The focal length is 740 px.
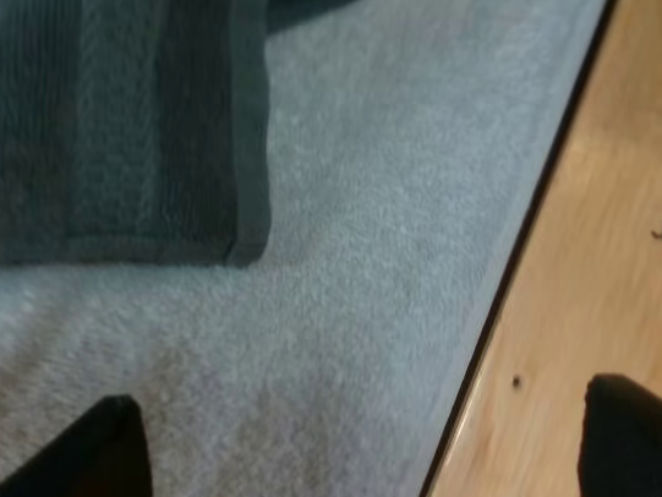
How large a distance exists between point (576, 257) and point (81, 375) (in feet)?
0.603

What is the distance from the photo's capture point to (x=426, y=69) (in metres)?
0.283

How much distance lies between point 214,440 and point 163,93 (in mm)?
116

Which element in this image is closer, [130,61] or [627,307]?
[130,61]

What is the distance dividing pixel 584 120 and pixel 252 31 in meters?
0.133

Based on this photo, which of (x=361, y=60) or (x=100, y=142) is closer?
(x=100, y=142)

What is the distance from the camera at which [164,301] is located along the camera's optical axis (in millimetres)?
251

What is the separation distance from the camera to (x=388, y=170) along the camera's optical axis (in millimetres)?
274

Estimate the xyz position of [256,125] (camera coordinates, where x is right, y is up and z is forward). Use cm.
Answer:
(-2.6, 4.3, 26.2)

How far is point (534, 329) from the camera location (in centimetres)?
27.8

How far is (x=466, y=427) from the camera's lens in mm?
268

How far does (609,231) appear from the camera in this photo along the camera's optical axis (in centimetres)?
29.0

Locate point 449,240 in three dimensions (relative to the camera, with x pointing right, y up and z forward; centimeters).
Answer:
(4.4, 0.3, 27.6)

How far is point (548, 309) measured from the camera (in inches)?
11.04

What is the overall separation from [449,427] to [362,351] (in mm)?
42

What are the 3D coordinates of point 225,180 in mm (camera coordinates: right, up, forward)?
(-36, 23, 252)

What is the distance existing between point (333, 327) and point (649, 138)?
14.9cm

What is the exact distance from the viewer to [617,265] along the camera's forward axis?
28.9 centimetres

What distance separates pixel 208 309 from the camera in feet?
0.833

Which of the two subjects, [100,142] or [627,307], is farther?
[627,307]

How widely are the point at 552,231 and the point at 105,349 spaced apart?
16.8 cm
